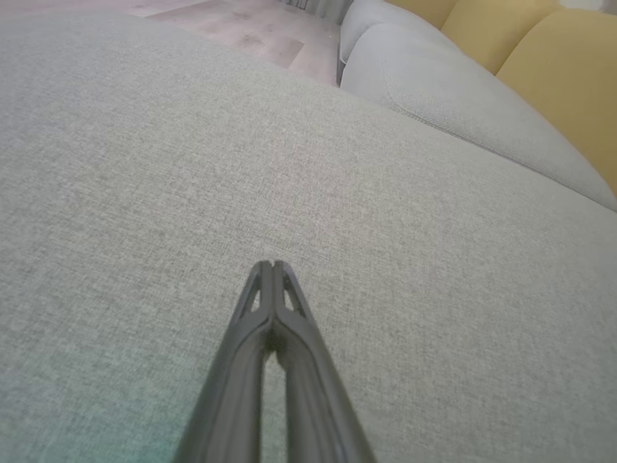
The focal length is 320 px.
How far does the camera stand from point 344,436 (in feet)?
0.175

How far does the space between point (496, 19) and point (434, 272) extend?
1.948 meters

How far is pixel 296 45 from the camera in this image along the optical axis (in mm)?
1998

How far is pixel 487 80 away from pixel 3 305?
1139mm

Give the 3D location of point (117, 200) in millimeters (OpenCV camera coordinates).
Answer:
(-89, -15, 138)

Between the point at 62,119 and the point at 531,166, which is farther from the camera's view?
the point at 531,166

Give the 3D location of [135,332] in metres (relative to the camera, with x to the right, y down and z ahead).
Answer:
(-0.063, 0.037, 0.106)

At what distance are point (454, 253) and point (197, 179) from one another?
0.514ft

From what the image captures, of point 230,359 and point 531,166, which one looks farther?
point 531,166

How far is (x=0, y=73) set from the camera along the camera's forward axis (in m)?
0.174

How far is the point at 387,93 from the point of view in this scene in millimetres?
631

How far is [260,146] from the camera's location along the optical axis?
207mm

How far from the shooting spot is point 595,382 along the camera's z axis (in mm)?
173

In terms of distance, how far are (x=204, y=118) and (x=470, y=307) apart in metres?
0.197

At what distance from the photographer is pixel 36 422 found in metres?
0.080

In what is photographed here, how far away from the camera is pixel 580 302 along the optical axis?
21.4 centimetres

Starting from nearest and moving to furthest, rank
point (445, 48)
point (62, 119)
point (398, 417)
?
point (398, 417) < point (62, 119) < point (445, 48)

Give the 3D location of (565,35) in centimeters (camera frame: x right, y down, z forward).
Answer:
(86.6, -66.4, 114.4)

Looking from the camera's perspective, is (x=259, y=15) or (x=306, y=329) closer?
(x=306, y=329)

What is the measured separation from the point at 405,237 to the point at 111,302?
0.157 meters

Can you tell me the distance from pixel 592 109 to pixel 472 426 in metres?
1.115

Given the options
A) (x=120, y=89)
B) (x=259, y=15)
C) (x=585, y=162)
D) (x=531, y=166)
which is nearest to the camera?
(x=120, y=89)

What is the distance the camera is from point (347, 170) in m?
0.223
